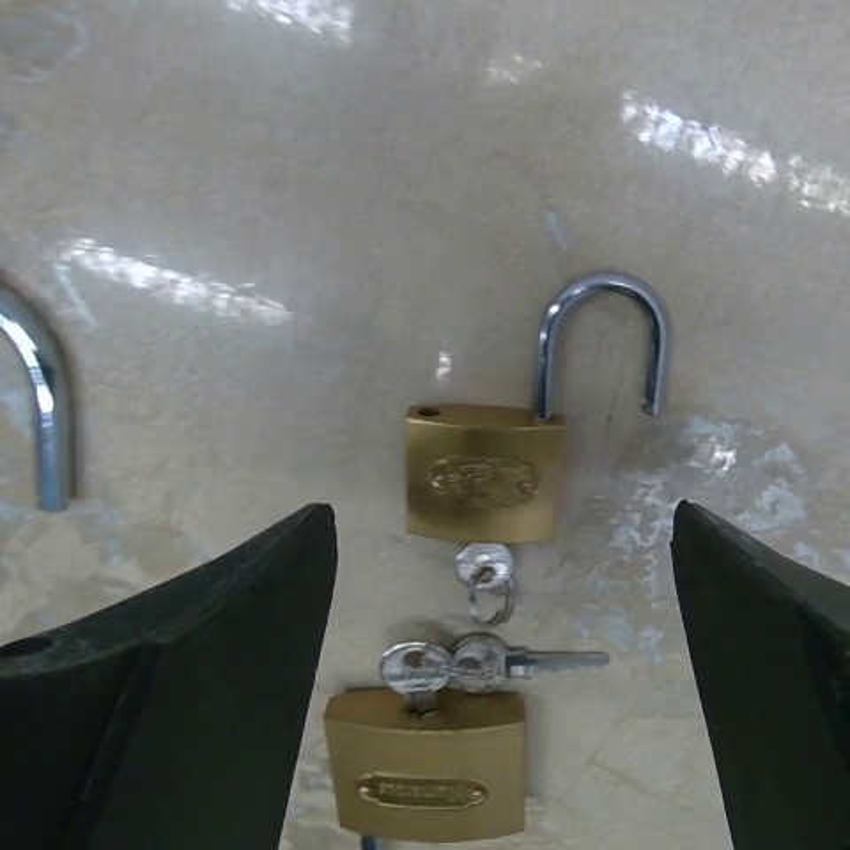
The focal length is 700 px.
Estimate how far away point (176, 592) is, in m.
0.094
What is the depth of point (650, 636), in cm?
19.3
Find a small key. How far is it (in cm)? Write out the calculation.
Location: (486, 663)
Edge pixels: (454, 663), (608, 663)
Size in pixels = 608 - 454 = 154 px
Real size ≈ 4.4 cm
Distance from the camera = focal length * real size / size in pixels = 700 * 4.4 / 154 = 20.0 cm
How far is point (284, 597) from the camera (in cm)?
11.5
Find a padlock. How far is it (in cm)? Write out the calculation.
Location: (438, 778)
Edge pixels: (332, 765), (525, 765)
Size in pixels = 525 - 332 = 193 px
Real size ≈ 5.6 cm
Distance from the camera = focal length * real size / size in pixels = 700 * 5.6 / 193 = 20.3 cm
